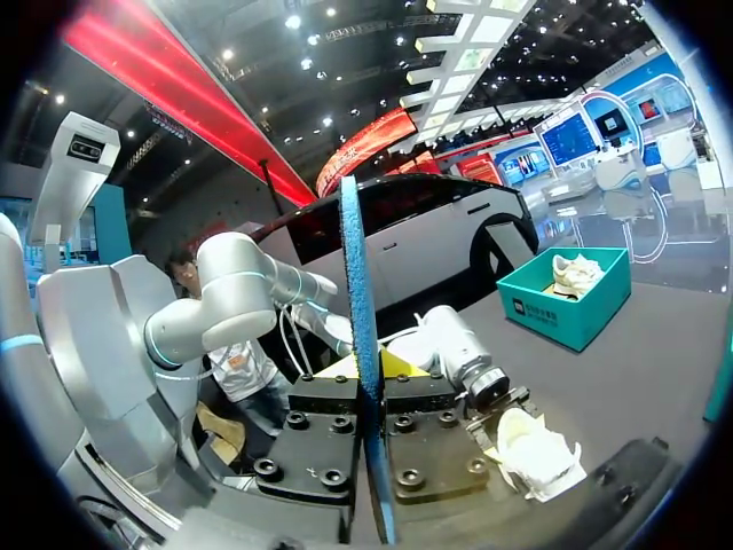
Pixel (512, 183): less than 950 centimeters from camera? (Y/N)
Y
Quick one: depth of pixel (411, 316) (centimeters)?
274.9 centimeters from the camera.
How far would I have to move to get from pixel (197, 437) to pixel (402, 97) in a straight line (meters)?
The distance is about 7.947 meters.
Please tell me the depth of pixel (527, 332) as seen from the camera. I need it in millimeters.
It's roughly 598 millimeters from the lens.
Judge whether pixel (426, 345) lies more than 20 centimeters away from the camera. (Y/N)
Y
